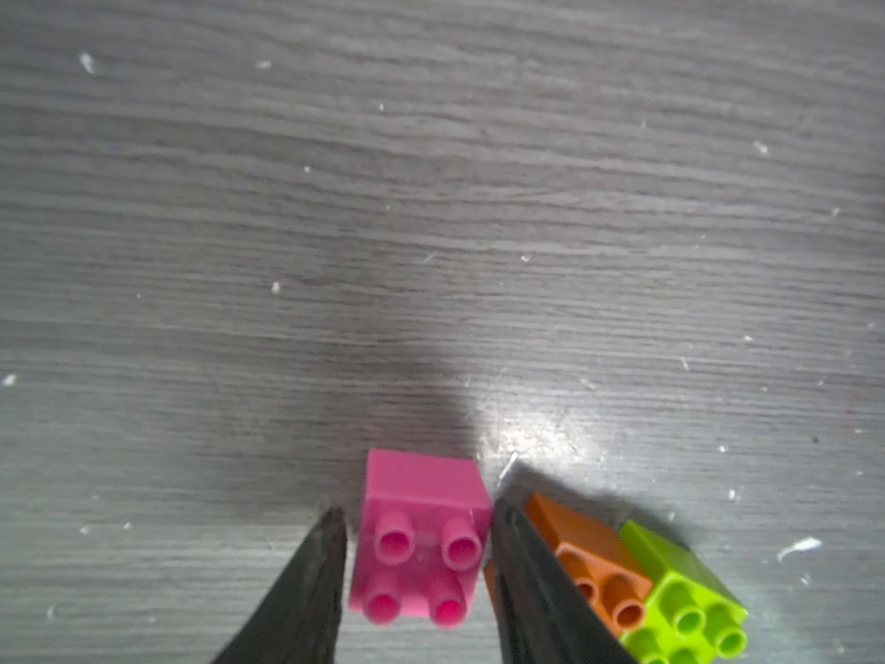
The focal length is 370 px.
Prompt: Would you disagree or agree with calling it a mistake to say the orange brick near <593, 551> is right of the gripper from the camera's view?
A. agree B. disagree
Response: B

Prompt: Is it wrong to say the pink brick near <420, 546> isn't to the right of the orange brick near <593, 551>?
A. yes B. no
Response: B

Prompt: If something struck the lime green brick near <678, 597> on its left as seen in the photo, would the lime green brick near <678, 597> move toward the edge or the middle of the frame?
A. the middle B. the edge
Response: B

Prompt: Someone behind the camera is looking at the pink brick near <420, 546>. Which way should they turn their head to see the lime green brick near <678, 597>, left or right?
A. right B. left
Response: A

